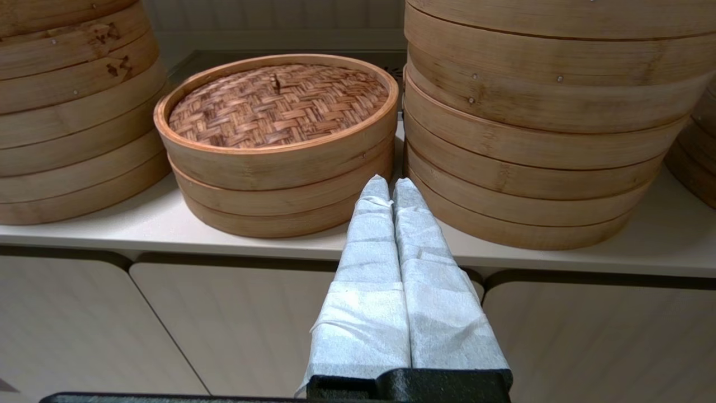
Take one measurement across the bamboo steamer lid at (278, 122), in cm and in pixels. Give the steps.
Physical span ~ 23.0 cm
Edges: (161, 133), (396, 111)
Span in pixels = sqrt((396 - 161)**2 + (133 - 111)**2) = 236 px
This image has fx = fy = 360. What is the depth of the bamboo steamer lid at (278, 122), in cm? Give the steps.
Depth = focal length * physical span / span in pixels = 360 * 23.0 / 236 = 35.1 cm
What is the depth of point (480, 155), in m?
0.312
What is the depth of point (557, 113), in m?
0.267
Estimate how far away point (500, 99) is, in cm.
27.8
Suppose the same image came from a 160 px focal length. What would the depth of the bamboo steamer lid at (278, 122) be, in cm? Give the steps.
Depth = focal length * physical span / span in pixels = 160 * 23.0 / 236 = 15.6 cm
